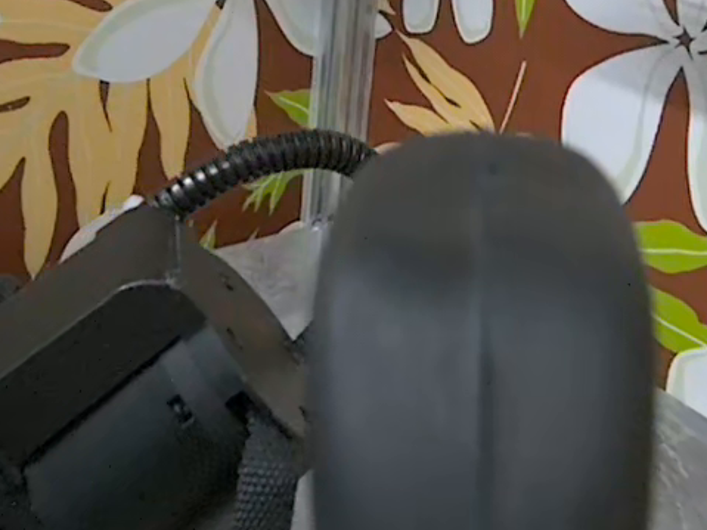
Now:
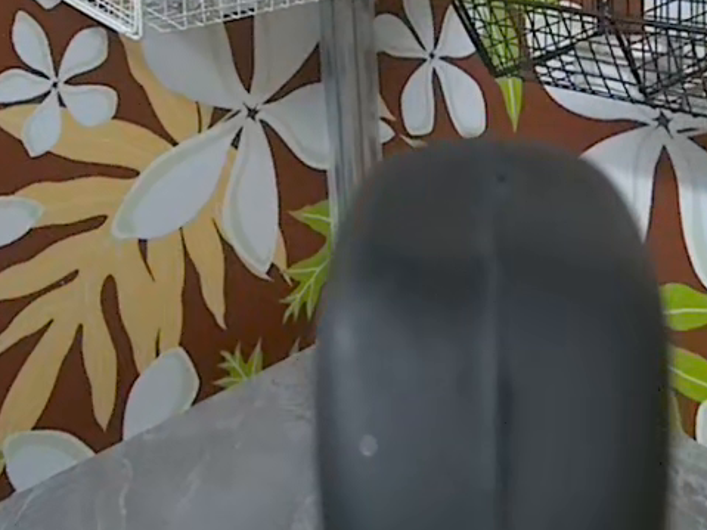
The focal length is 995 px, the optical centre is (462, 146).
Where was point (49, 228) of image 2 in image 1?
[4, 42]
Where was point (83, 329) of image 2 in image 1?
[25, 164]
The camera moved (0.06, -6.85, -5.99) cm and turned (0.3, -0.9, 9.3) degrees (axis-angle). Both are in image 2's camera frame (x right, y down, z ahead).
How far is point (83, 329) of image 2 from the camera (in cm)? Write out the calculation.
In image 1: (25, 164)
Lens distortion: small, but non-square pixels can throw off triangulation
Estimated depth ≈ 78.0 cm
